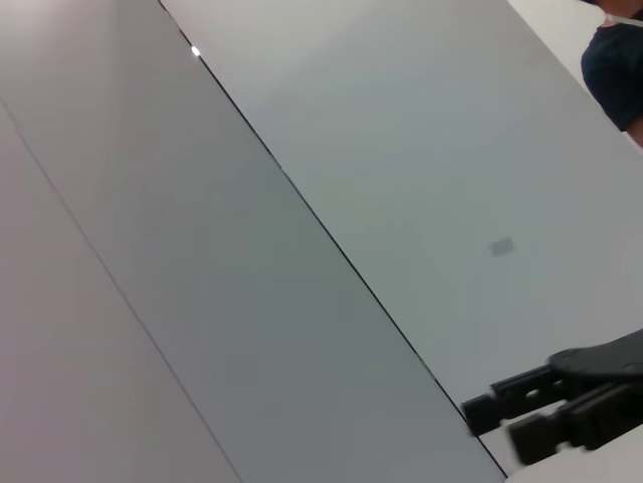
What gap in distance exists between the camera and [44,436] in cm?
49.2

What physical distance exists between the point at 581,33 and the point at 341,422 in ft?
4.102

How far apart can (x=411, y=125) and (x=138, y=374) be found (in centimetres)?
53.4

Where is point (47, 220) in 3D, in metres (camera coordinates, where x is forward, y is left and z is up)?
(0.613, 0.265, 0.024)

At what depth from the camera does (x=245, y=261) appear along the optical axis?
2.602 ft

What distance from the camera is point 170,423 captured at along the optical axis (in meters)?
0.576

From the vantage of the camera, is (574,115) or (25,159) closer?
(25,159)

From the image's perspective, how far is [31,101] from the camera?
66.4 cm

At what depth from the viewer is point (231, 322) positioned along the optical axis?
712 millimetres

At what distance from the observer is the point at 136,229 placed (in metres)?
0.684

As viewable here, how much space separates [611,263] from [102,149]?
2.141 feet

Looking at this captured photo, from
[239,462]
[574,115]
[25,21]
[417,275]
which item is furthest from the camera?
[417,275]

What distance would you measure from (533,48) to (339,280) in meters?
0.418

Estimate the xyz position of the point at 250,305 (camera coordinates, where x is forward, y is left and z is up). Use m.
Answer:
(0.753, 0.079, -0.075)

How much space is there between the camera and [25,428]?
0.484m

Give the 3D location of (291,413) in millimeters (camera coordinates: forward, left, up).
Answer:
(691, 26, -190)

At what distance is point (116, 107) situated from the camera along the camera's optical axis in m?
0.734

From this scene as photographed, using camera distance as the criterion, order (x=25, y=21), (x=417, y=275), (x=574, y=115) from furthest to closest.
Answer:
1. (x=417, y=275)
2. (x=574, y=115)
3. (x=25, y=21)

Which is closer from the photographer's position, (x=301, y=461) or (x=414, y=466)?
(x=301, y=461)

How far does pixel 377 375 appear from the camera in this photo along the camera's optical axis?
0.845 metres

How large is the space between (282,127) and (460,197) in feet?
0.982

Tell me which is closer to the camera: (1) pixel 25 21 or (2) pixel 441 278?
(1) pixel 25 21

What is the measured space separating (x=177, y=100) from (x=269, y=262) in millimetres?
246
